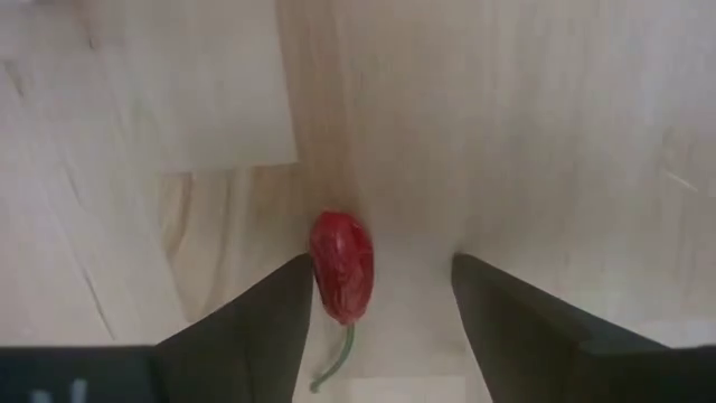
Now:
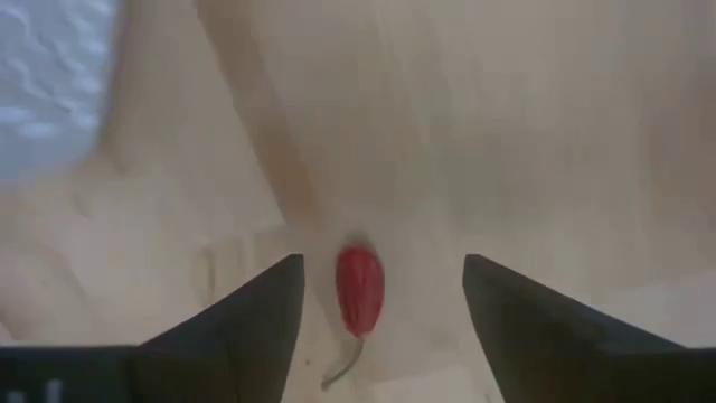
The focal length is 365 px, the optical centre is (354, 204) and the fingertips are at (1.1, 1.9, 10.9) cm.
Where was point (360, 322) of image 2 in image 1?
[345, 307]
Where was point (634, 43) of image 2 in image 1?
out of view
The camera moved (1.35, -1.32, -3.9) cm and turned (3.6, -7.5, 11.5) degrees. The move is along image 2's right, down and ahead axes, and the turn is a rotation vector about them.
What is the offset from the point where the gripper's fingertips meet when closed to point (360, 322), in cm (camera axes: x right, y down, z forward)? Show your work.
Match in image 1: (345, 307)
Lens distortion: small
Without the rotation = (345, 307) rotated by (-3.6, 7.5, -11.5) degrees = (417, 328)
Shift in x = 417 - 360 = 57 px
Pixels from centre = 417 - 354 = 63 px
Depth = (focal length * move right - pixels from centre * move ahead) / shift = (365 * 1.35 - 63 * (-3.9)) / 57 = (492.75 - (-245.7)) / 57 = 738.45 / 57 = 13.0 cm
Right of the camera = (x - centre x) * depth / focal length = (360 - 354) * 13.0 / 365 = 0.2 cm
Down from the camera = (y - centre y) * depth / focal length = (322 - 204) * 13.0 / 365 = 4.2 cm
From the fingertips = (right, down, depth) - fingertips = (0.2, 4.2, 13.0) - (1.1, 1.9, 10.9) = (-0.9, 2.3, 2.1) cm
Between the fingers? no
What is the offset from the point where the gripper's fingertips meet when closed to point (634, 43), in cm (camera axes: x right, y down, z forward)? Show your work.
Match in image 1: out of view, so can't triangulate
Estimated depth ≈ 10.4 cm
Right of the camera ≈ 8.1 cm
Down from the camera ≈ -4.7 cm
From the fingertips = (right, down, depth) - fingertips = (8.1, -4.7, 10.4) - (1.1, 1.9, 10.9) = (7.0, -6.6, -0.5) cm
Between the fingers? no
